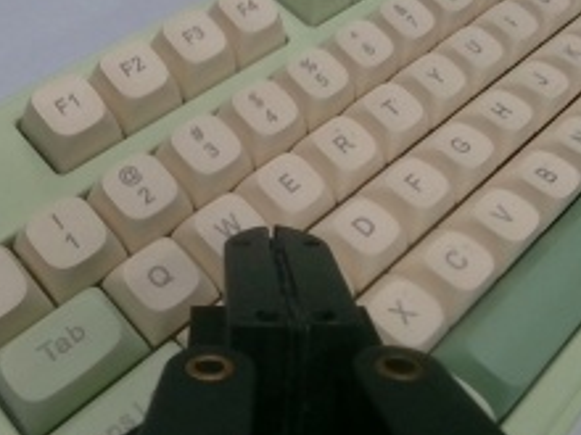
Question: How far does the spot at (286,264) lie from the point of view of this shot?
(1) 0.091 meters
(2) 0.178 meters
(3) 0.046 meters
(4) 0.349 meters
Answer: 1

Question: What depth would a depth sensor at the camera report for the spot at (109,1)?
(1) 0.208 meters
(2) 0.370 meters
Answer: 1

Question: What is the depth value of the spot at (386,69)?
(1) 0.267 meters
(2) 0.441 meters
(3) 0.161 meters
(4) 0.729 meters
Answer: 3

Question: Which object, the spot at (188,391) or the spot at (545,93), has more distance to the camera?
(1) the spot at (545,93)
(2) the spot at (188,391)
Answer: 1

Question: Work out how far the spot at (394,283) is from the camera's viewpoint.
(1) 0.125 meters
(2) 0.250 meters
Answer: 1

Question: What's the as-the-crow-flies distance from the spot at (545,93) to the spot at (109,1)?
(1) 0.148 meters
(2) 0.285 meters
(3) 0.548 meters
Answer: 1

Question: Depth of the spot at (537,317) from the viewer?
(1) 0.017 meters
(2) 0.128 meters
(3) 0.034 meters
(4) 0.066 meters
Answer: 2

